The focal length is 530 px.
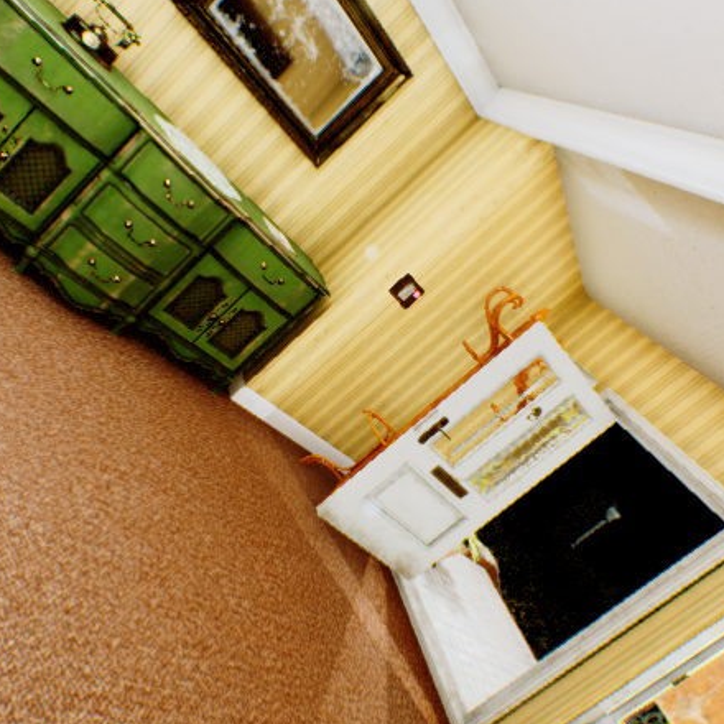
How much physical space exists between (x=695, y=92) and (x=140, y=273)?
3112 millimetres

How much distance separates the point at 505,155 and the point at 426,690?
3775 mm

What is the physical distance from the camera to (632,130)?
2.88 meters

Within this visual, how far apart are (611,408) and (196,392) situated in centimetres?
314

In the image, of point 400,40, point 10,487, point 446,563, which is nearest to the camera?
point 10,487

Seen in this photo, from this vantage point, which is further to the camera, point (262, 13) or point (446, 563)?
point (446, 563)

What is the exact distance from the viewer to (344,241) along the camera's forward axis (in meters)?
4.56

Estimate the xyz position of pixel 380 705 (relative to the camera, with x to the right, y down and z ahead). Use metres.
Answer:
(0.11, 1.95, 3.00)

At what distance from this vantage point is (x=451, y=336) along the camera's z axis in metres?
4.60

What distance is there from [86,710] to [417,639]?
2.69 metres

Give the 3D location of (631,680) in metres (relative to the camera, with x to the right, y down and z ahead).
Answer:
(1.58, 1.86, 3.06)

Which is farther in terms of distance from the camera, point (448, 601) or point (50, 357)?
point (448, 601)

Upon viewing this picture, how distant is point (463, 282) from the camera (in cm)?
433

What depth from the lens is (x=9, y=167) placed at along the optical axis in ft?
9.62

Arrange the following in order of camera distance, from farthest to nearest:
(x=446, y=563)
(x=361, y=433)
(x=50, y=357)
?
(x=446, y=563)
(x=361, y=433)
(x=50, y=357)

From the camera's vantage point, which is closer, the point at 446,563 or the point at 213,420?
the point at 213,420

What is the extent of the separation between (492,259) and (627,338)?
128cm

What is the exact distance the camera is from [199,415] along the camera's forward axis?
12.1 ft

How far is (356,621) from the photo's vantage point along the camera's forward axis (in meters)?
3.42

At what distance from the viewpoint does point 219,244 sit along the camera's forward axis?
3468 millimetres

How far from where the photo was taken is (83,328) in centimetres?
331

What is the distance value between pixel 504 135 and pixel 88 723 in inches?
161

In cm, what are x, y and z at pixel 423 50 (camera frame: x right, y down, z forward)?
(47, -233, 393)
